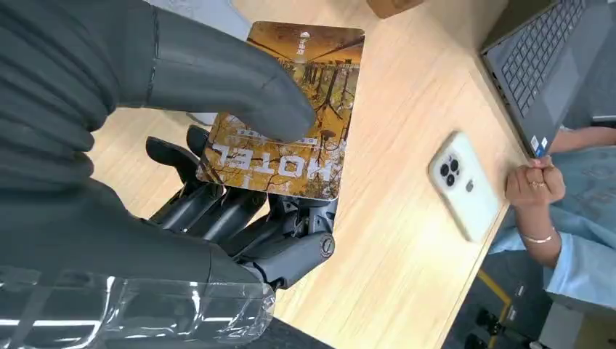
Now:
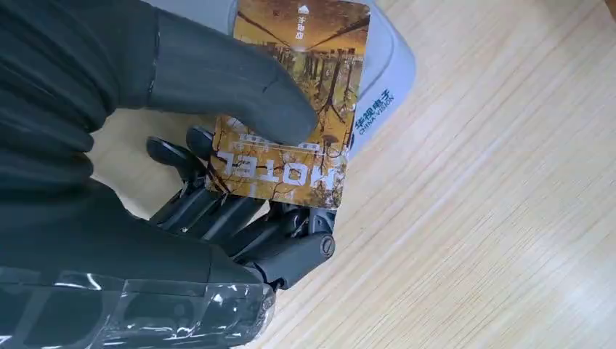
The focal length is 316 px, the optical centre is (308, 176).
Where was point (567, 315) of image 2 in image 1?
[393, 202]
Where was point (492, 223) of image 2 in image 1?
hidden
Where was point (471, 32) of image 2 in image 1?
[290, 15]
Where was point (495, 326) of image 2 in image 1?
[350, 215]
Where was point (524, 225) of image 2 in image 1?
[352, 141]
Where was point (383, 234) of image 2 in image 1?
hidden
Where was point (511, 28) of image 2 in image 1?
[314, 14]
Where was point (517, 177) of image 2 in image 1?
hidden
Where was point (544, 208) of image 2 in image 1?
[362, 129]
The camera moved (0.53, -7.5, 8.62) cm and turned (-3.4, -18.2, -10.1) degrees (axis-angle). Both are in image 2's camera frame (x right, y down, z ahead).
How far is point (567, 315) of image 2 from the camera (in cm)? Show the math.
Same point in image 1: (393, 202)
Lens distortion: small
Without the rotation = (393, 202) rotated by (3.4, 18.2, 10.1) degrees = (508, 212)
Disparity in y = 212 - 315 = -103 px
Pixels from centre = 212 - 176 = 36 px
Depth = (focal length · move down - pixels from centre · move ahead) / disparity = (316 · (-7.5) - 36 · 8.62) / (-103) = (-2370 - 310.32) / (-103) = -2680.32 / (-103) = 26.0 cm
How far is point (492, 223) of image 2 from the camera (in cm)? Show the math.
Same point in image 1: hidden, so can't triangulate
Estimated depth ≈ 21.9 cm
